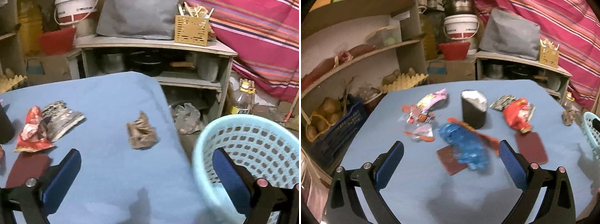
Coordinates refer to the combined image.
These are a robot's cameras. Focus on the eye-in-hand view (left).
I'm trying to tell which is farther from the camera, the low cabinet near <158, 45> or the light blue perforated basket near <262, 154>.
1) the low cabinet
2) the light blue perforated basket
1)
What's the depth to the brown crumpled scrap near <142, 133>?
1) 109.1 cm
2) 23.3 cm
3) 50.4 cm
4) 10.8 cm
2)
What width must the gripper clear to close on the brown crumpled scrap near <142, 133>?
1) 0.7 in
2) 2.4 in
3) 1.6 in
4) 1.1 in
3)
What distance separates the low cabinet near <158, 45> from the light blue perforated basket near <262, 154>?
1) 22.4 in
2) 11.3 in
1)
